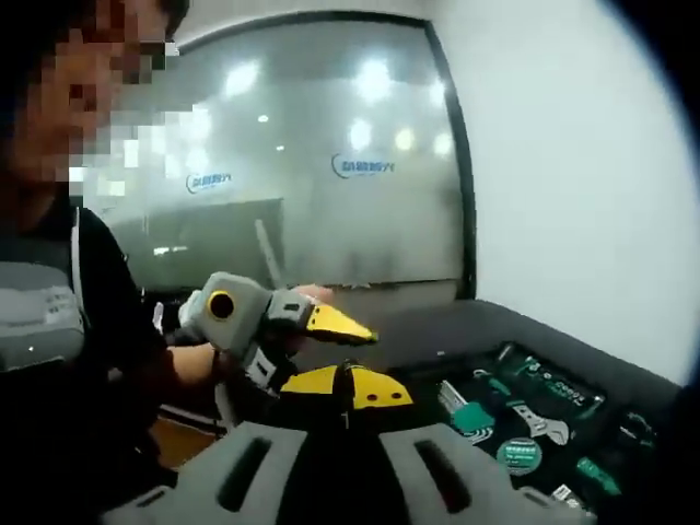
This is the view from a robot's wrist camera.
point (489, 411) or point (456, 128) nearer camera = Point (489, 411)
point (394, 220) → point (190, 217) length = 859 millimeters
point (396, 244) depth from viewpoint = 876 millimeters
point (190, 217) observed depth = 821 millimeters
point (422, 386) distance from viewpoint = 278 millimeters
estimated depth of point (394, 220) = 865 millimeters
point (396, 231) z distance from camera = 870 millimeters
